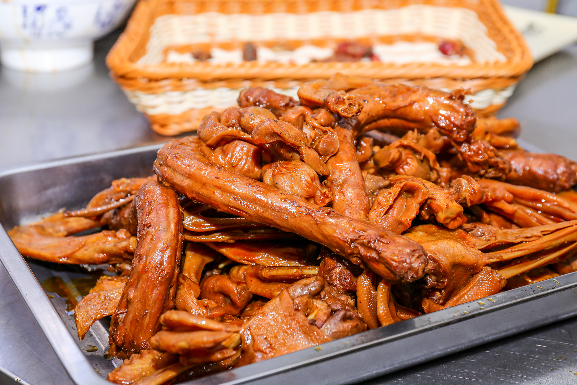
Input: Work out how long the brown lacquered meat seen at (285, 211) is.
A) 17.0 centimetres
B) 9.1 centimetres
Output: A) 17.0 centimetres
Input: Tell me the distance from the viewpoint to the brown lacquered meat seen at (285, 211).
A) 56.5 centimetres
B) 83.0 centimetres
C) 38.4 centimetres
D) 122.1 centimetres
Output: C) 38.4 centimetres
